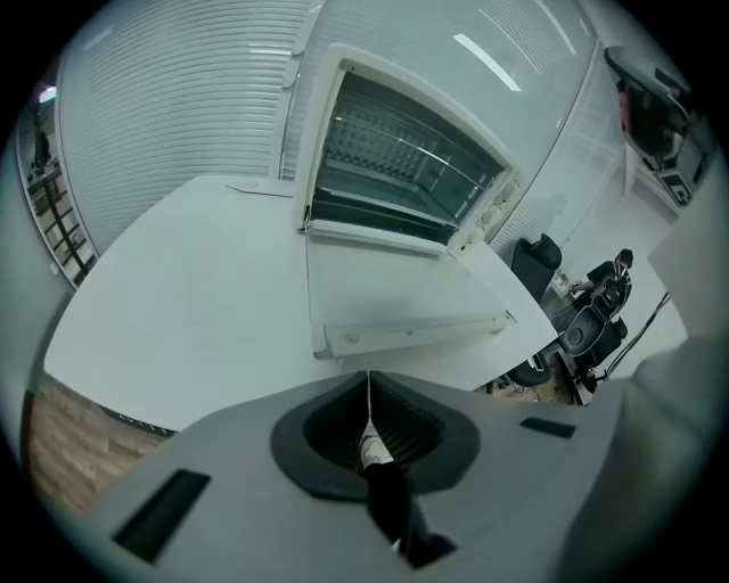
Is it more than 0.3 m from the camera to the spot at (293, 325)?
No
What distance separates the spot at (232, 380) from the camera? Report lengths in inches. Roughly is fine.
That's 5 in.
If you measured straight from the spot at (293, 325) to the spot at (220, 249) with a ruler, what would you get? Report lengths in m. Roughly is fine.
About 0.17 m apart.
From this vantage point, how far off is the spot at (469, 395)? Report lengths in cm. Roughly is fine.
Its depth is about 7 cm.
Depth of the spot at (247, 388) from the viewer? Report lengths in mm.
That's 120 mm.
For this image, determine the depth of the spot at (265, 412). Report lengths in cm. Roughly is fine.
Roughly 6 cm.
